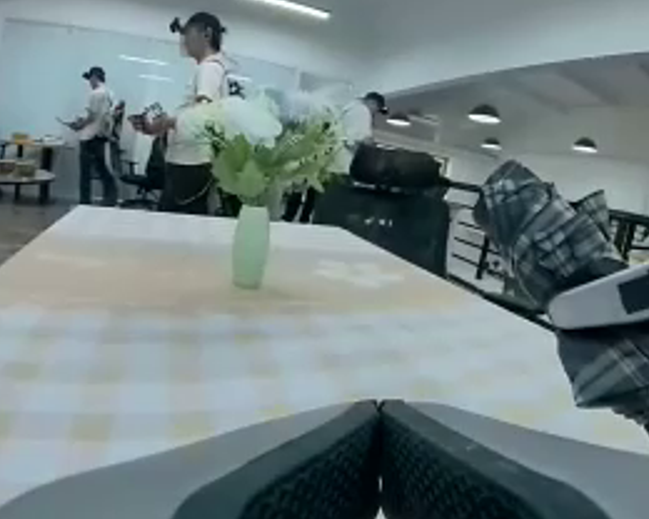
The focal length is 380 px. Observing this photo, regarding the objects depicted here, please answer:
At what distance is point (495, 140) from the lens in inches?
230.21

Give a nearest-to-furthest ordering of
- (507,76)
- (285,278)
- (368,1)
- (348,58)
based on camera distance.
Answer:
(285,278), (507,76), (368,1), (348,58)

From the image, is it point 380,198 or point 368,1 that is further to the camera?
point 368,1

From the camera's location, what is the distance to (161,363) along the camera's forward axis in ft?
1.191

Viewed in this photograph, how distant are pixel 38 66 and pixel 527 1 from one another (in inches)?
271.28

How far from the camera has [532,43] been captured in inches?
130.07

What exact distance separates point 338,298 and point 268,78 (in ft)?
20.658

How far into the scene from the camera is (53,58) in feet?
15.779

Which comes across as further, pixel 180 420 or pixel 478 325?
pixel 478 325

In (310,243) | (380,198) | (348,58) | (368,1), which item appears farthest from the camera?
(348,58)

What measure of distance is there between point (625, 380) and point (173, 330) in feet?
1.417

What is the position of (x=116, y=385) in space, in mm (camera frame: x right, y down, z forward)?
(-185, 113, 315)

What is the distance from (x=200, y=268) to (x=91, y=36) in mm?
6449

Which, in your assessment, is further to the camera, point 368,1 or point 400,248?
point 368,1

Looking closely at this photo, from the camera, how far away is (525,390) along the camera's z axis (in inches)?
15.57

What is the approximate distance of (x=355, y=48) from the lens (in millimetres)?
6297

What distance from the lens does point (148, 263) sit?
0.638 metres

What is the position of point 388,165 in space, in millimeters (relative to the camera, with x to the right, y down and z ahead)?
(241, -360, 1400)

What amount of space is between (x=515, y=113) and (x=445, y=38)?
6.343 feet

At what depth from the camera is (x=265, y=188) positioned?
1.804ft

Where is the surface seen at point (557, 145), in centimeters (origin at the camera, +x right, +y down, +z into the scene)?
(371.7, -179.2, 515.6)

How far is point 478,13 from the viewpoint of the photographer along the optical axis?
12.886 ft

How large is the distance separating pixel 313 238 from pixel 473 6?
15.496ft
